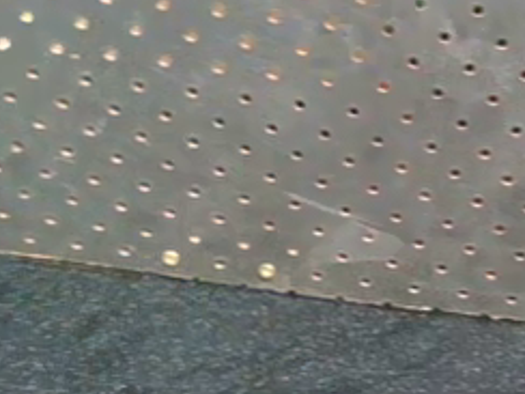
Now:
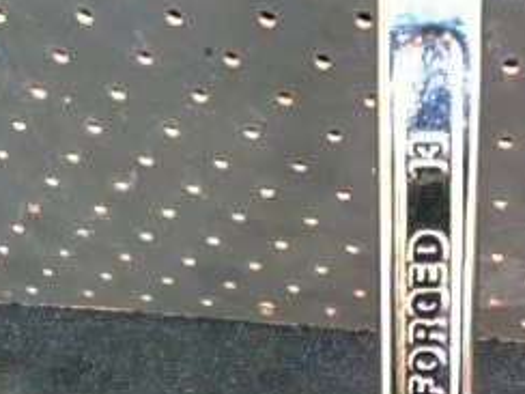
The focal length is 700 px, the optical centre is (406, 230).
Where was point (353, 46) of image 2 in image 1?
[266, 33]
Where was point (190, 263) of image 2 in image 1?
[121, 210]
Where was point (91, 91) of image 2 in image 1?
[92, 51]
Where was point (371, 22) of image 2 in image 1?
[278, 18]
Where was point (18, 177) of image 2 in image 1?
[14, 119]
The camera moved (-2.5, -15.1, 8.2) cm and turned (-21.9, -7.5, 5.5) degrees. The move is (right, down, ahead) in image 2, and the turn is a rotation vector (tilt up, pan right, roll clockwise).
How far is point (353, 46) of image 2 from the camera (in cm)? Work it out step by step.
Match in image 1: (266, 33)
Lens distortion: small
With the camera's turn undone = (266, 33) rotated by (21.9, 7.5, -5.5) degrees = (305, -286)
Parallax in y = -286 - 46 = -332 px
Pixels from centre = -286 - 230 = -516 px
Depth = (focal length · move down - pixels from centre · move ahead) / parallax = (700 · (-15.1) - (-516) · 8.2) / (-332) = (-10570 - (-4231.2)) / (-332) = -6338.8 / (-332) = 19.1 cm
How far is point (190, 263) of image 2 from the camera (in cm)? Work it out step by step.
Match in image 1: (121, 210)
Lens distortion: small
With the camera's turn undone = (121, 210) rotated by (21.9, 7.5, -5.5) degrees = (192, -42)
Parallax in y = -42 - 263 = -305 px
Pixels from centre = -42 - 230 = -272 px
Depth = (focal length · move down - pixels from centre · move ahead) / parallax = (700 · (-15.1) - (-272) · 8.2) / (-305) = (-10570 - (-2230.4)) / (-305) = -8339.6 / (-305) = 27.3 cm
